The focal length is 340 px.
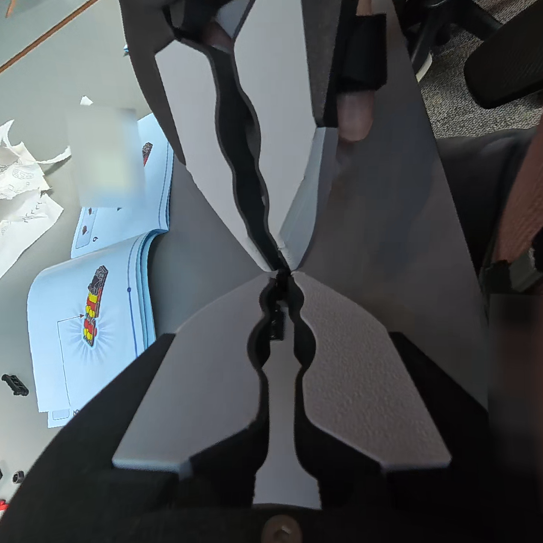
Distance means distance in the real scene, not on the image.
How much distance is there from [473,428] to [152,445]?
0.06 metres

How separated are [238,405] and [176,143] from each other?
11.5 cm

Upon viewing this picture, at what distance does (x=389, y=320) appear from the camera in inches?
6.40

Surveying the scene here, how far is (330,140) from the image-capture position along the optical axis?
4.75 inches

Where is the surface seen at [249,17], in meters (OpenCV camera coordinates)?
(-0.006, -0.079, 0.117)

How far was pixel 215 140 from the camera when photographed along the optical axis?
136 mm

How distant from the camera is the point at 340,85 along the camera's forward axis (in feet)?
0.42

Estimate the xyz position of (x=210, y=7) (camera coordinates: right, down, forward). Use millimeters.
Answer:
(-21, -94, 134)

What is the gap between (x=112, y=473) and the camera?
0.06 metres

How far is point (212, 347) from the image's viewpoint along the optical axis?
0.09 m

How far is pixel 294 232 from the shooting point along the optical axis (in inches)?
5.27

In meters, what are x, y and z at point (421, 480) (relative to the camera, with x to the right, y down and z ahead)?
(0.027, 0.037, 0.056)

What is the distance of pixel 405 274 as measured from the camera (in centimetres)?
16.8

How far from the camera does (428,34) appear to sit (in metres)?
0.97
